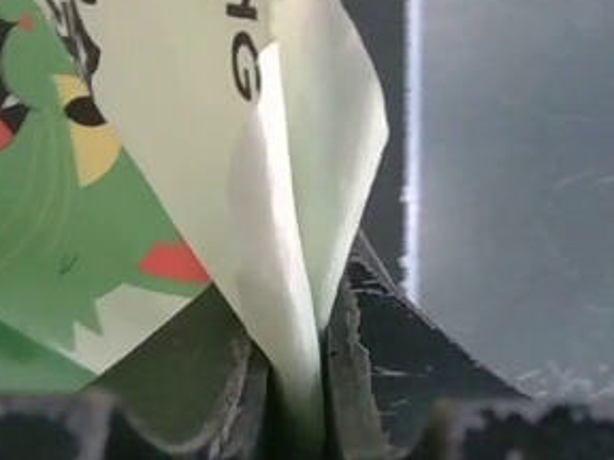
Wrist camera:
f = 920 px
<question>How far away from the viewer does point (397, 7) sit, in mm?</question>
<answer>433mm</answer>
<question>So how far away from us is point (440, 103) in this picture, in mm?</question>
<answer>456mm</answer>
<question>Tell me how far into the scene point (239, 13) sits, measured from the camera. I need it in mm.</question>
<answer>96mm</answer>
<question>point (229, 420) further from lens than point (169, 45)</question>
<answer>nope</answer>
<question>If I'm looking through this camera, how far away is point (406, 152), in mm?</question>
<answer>443mm</answer>
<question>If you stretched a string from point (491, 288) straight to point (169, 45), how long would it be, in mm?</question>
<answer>402mm</answer>
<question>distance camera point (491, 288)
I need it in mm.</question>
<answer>488mm</answer>
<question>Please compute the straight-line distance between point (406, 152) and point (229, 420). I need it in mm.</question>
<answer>378mm</answer>
